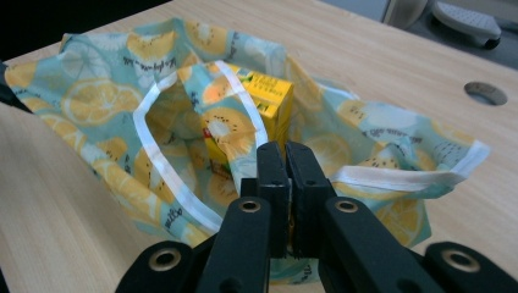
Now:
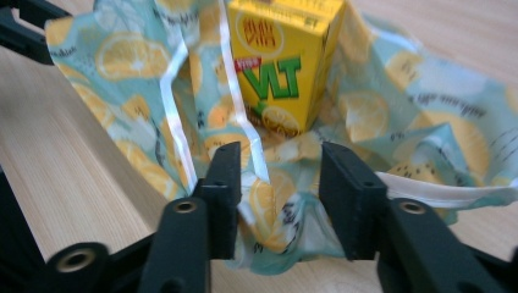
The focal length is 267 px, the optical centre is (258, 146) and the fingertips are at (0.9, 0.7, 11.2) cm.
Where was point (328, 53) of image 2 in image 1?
[282, 123]
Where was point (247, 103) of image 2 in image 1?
[217, 161]
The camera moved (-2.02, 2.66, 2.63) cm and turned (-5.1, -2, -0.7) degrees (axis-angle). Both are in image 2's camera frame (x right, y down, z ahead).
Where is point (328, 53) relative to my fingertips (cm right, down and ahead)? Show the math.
In image 1: (282, 123)
Lens distortion: small
With the camera's turn undone = (282, 123) rotated by (5.1, 2, 0.7) degrees = (292, 99)
Disparity in y = 99 - 53 = 46 px
Pixels from centre = 99 - 146 = -47 px
Depth = (focal length × move down - pixels from centre × move ahead) / disparity = (267 × 2.66 - (-47) × 2.63) / 46 = (710.22 - (-123.61)) / 46 = 833.83 / 46 = 18.1 cm
Right of the camera = (x - centre x) × depth / focal length = (328 - 258) × 18.1 / 267 = 4.7 cm
Down from the camera = (y - centre y) × depth / focal length = (53 - 146) × 18.1 / 267 = -6.3 cm
Offset = (right, down, depth) - fingertips = (4.7, -6.3, 18.1) - (0.9, 0.7, 11.2) = (3.8, -7.0, 6.9) cm
Between the fingers? no
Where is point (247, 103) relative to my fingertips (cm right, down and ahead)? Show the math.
In image 1: (217, 161)
Lens distortion: small
With the camera's turn undone = (217, 161) rotated by (5.1, 2, 0.7) degrees = (226, 137)
Disparity in y = 137 - 103 = 34 px
Pixels from centre = 137 - 146 = -9 px
Depth = (focal length × move down - pixels from centre × move ahead) / disparity = (267 × 2.66 - (-9) × 2.63) / 34 = (710.22 - (-23.67)) / 34 = 733.89 / 34 = 21.6 cm
Right of the camera = (x - centre x) × depth / focal length = (247 - 258) × 21.6 / 267 = -0.9 cm
Down from the camera = (y - centre y) × depth / focal length = (103 - 146) × 21.6 / 267 = -3.5 cm
Offset = (right, down, depth) - fingertips = (-0.9, -3.5, 21.6) - (0.9, 0.7, 11.2) = (-1.8, -4.2, 10.4) cm
Between the fingers? no
